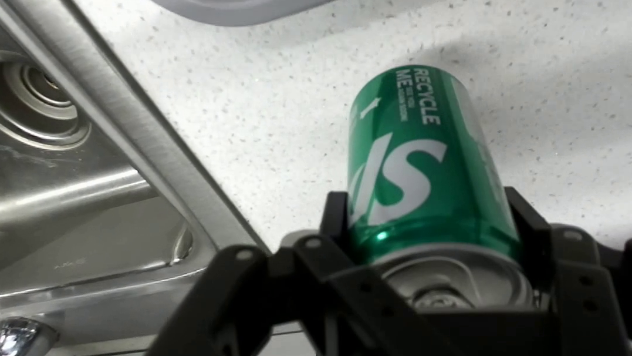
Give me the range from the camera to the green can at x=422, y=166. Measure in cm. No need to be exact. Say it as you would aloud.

fourteen centimetres

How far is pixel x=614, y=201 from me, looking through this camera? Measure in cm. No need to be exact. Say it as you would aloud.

twenty-eight centimetres

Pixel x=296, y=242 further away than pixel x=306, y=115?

no

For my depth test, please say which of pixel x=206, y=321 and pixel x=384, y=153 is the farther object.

pixel x=384, y=153

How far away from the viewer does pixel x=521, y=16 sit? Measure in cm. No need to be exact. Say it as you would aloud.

twenty centimetres

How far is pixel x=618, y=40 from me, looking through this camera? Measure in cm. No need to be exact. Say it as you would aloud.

twenty centimetres

